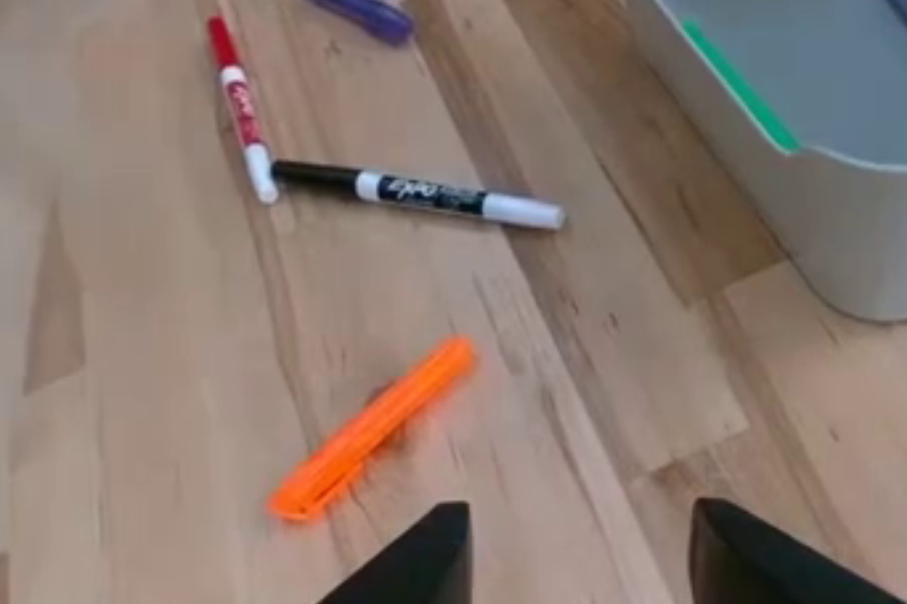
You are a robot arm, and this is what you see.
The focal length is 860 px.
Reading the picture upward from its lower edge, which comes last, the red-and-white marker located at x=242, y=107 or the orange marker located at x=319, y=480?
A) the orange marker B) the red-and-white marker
B)
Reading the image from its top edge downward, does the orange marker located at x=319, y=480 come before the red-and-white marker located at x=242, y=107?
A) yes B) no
B)
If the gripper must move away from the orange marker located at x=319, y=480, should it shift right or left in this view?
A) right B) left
A)
